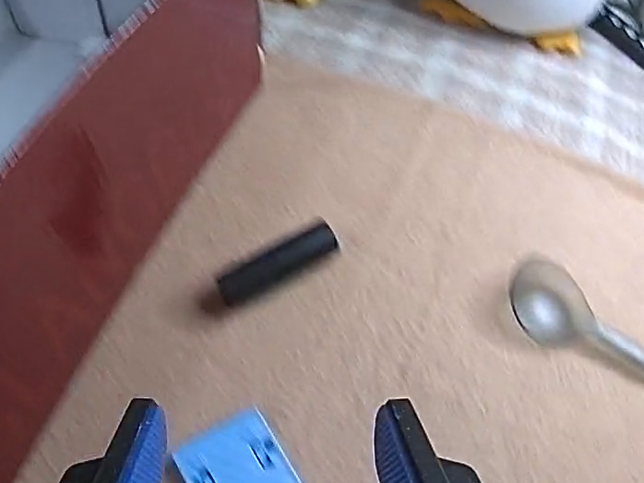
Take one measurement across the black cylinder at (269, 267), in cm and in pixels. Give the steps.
Real size ≈ 5.4 cm
Edges: (220, 295), (333, 233)
Size in pixels = √((333 − 220)² + (295 − 233)²) = 129 px
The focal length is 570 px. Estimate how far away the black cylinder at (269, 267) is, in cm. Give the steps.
Distance = focal length × real size / size in pixels = 570 × 5.4 / 129 = 23.9 cm
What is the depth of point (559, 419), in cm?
20.5
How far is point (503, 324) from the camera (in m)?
0.227
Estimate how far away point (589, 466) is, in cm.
19.5
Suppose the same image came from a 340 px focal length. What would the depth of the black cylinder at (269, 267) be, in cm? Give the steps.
Distance = focal length × real size / size in pixels = 340 × 5.4 / 129 = 14.2 cm
